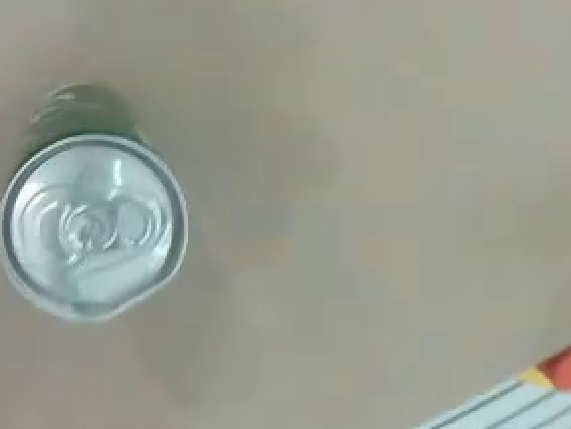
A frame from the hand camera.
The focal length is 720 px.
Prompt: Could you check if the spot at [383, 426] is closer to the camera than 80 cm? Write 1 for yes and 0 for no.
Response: 1

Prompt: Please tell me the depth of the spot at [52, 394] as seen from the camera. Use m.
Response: Roughly 0.338 m.

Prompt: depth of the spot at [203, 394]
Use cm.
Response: Roughly 36.3 cm.

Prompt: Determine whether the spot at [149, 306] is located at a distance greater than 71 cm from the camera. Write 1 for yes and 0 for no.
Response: 0

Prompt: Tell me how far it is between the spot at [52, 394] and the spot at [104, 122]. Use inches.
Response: I'd say 7.3 in.

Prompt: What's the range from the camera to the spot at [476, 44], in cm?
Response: 35.2 cm.

